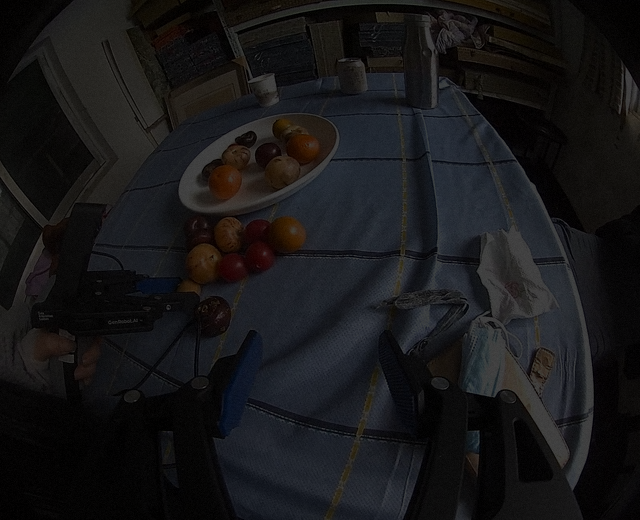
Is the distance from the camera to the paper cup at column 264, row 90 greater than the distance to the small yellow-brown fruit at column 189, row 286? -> yes
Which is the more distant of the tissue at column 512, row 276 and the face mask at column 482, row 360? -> the tissue
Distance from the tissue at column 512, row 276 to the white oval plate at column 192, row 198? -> 16.4 inches
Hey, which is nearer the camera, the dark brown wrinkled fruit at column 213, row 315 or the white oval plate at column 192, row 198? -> the dark brown wrinkled fruit
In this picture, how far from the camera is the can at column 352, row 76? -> 16.7 inches
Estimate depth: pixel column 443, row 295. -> 7.6 inches
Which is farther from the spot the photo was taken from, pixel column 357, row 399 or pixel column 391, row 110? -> pixel column 391, row 110
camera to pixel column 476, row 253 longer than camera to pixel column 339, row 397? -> yes
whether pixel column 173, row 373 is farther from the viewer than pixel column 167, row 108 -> no
